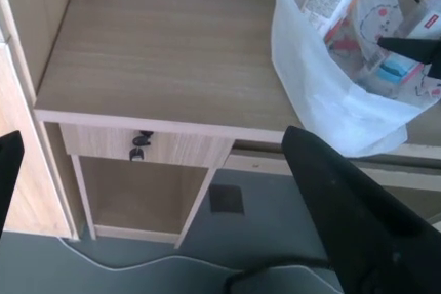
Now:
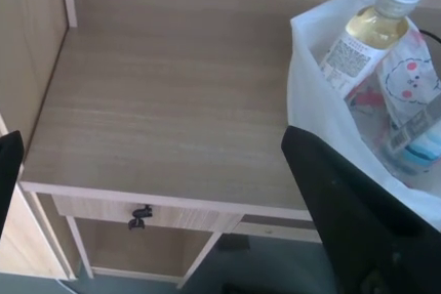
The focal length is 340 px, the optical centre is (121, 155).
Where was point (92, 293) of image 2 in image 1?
[95, 253]
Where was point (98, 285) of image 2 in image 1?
[101, 246]
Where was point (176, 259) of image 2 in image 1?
[174, 218]
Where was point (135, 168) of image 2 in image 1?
[136, 99]
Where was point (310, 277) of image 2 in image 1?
[301, 238]
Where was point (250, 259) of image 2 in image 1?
[245, 223]
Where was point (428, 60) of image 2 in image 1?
[396, 6]
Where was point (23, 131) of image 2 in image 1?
[36, 65]
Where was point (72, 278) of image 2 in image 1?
[75, 238]
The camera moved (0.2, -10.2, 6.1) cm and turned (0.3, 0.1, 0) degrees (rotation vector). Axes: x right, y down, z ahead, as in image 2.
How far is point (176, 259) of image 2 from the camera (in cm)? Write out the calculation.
Same point in image 1: (174, 218)
Lens distortion: small
Corrected for the turn = (174, 218) rotated by (-0.3, -0.1, 0) degrees = (173, 220)
Parallax in y = 220 - 259 = -39 px
Pixels from centre = 220 - 155 = 65 px
Depth = (focal length × move down - pixels from centre × move ahead) / parallax = (340 × (-10.2) - 65 × 6.1) / (-39) = (-3468 - 396.5) / (-39) = -3864.5 / (-39) = 99.1 cm
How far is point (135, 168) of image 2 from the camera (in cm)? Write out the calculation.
Same point in image 1: (136, 99)
Lens distortion: small
Corrected for the turn = (136, 99) rotated by (-0.3, -0.1, 0) degrees = (135, 101)
Parallax in y = 101 - 168 = -67 px
Pixels from centre = 101 - 155 = -54 px
Depth = (focal length × move down - pixels from centre × move ahead) / parallax = (340 × (-10.2) - (-54) × 6.1) / (-67) = (-3468 - (-329.4)) / (-67) = -3138.6 / (-67) = 46.8 cm
